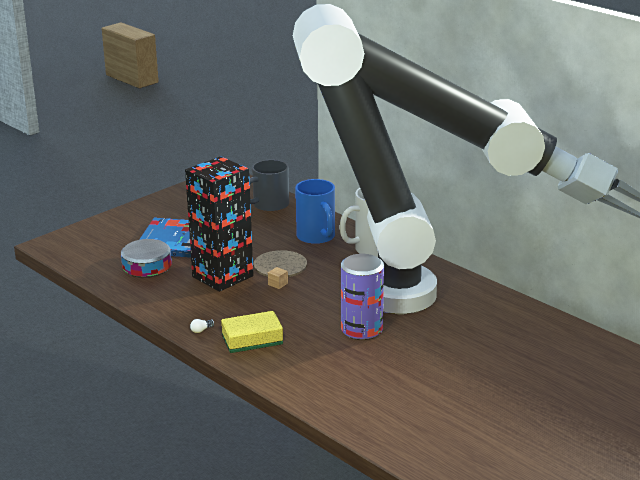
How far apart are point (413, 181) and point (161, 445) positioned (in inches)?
38.60

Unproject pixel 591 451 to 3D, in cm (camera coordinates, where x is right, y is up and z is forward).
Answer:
(36.7, -28.6, 165.6)

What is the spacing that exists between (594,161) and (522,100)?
31.2 centimetres

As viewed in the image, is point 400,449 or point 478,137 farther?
point 478,137

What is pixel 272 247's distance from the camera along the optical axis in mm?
2190

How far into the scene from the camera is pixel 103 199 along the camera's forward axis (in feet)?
13.98

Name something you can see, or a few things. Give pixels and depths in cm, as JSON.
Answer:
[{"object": "box", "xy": [219, 222], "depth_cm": 199.6}, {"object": "mug", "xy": [270, 185], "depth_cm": 229.7}]

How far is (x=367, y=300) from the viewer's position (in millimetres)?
1875

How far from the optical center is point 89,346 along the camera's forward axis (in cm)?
341.7

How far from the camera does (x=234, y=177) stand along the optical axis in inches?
78.20

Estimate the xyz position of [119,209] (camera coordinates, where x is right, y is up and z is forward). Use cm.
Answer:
(-38.2, 5.8, 233.4)

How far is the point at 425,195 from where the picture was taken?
2518mm

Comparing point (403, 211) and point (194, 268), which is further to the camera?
point (194, 268)

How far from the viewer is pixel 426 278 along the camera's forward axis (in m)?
2.01

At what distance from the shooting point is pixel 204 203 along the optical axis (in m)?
2.00

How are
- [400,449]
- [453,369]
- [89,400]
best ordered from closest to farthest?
1. [400,449]
2. [453,369]
3. [89,400]

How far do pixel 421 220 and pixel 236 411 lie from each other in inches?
53.55

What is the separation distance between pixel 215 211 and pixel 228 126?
2.90m
